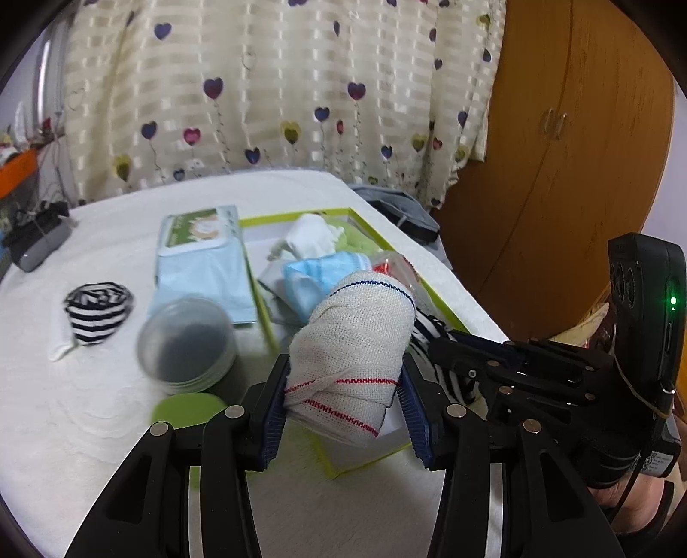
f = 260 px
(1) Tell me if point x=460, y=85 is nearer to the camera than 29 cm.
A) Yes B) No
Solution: B)
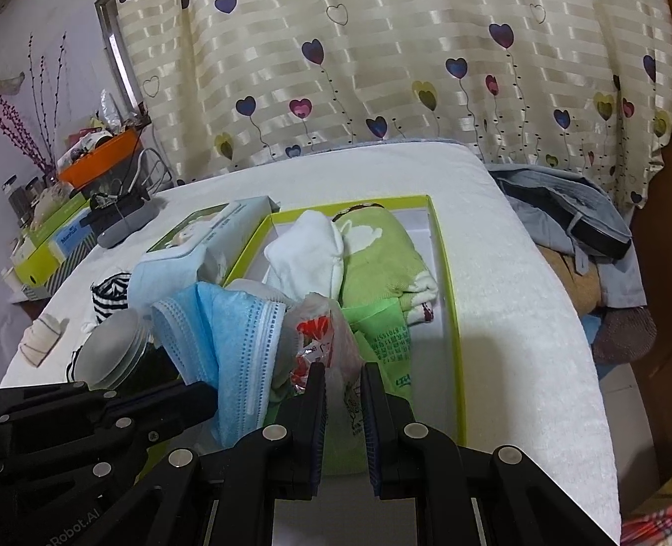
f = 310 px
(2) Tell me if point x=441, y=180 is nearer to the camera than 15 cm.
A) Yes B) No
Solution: B)
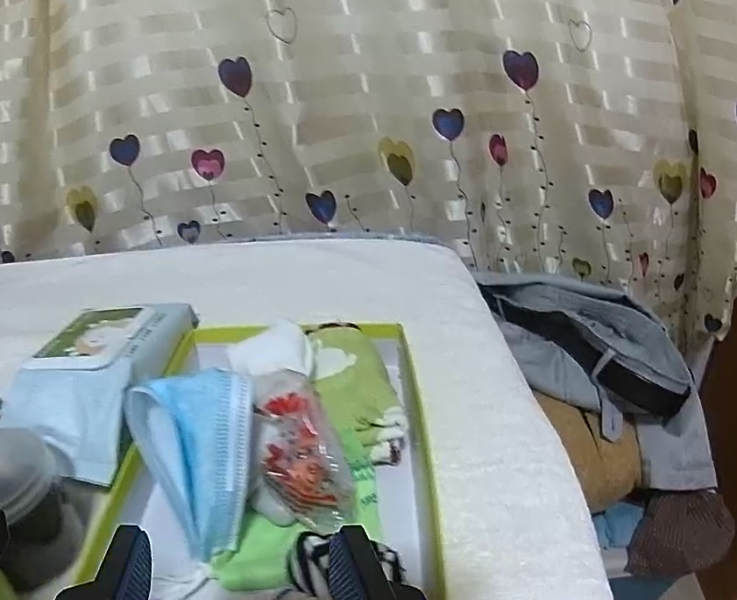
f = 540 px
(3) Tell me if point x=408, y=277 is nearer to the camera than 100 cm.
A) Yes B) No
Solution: A)
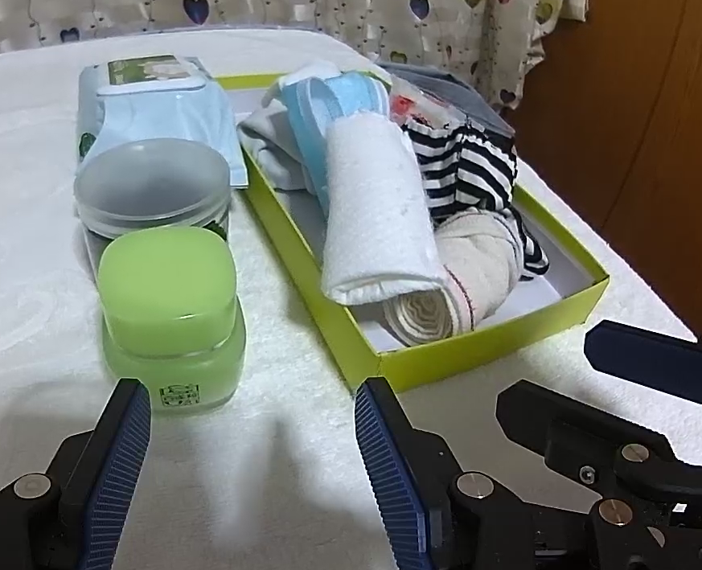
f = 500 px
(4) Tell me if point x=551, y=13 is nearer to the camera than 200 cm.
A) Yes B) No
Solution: A)
